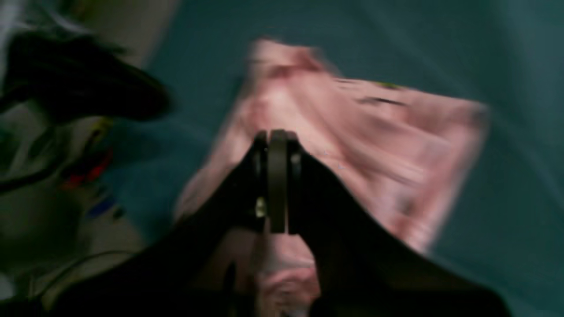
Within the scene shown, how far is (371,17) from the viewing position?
24.1cm

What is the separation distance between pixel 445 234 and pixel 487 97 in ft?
0.335

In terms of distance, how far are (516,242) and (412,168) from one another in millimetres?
71

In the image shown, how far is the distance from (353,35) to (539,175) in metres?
0.190

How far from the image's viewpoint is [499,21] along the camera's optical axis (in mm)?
181

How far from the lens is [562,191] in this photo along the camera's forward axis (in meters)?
0.137

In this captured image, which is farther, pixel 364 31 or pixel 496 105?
pixel 364 31

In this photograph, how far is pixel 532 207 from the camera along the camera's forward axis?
0.469 ft

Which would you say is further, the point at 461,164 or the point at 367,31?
the point at 367,31

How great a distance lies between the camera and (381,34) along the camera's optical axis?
0.230 m

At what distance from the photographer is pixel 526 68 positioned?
0.163 meters

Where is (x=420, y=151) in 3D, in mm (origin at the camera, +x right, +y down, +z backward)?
(97, -5, -171)

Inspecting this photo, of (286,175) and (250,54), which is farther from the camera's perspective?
(250,54)

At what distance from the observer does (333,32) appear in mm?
260

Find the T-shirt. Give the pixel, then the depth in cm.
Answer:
(352, 132), 19.1 cm

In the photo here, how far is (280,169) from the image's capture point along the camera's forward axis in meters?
0.090

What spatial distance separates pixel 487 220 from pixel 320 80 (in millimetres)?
152

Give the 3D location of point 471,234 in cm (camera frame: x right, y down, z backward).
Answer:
(12.0, 4.9, -15.3)
